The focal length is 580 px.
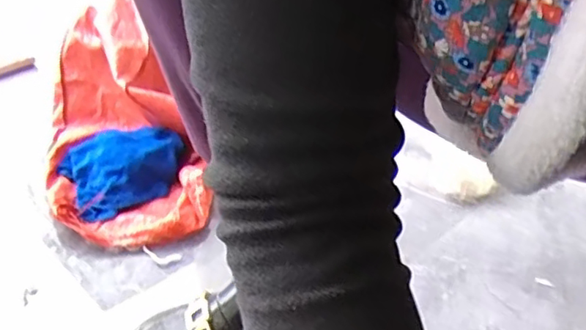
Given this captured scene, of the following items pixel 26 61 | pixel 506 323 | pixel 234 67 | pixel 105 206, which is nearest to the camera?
pixel 234 67

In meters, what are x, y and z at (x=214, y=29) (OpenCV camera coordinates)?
(-0.032, -0.054, 0.231)

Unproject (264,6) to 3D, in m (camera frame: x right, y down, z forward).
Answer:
(-0.011, -0.062, 0.224)

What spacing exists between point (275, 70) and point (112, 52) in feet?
2.210

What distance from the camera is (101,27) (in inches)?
33.77

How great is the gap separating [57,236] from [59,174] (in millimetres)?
107

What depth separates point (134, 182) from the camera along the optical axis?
79.1cm

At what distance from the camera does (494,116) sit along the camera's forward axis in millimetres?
230

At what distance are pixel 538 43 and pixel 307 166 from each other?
99mm

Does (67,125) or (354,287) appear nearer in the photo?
(354,287)

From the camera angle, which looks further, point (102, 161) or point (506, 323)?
point (102, 161)

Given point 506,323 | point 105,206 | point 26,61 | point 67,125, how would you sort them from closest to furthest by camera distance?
point 506,323 < point 105,206 < point 67,125 < point 26,61

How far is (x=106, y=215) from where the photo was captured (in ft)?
2.502

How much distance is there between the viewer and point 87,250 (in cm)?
71.1

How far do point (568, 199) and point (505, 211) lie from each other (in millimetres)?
109

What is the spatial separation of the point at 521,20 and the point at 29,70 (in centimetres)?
105.7

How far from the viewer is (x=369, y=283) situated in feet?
0.804

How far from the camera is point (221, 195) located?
0.834ft

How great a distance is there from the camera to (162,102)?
0.823 meters

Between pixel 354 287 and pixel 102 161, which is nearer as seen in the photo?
pixel 354 287

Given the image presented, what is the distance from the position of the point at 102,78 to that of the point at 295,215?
2.542ft

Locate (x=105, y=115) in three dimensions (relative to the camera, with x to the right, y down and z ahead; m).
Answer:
(-0.305, -0.080, 0.934)

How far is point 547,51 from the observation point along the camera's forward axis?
195 mm
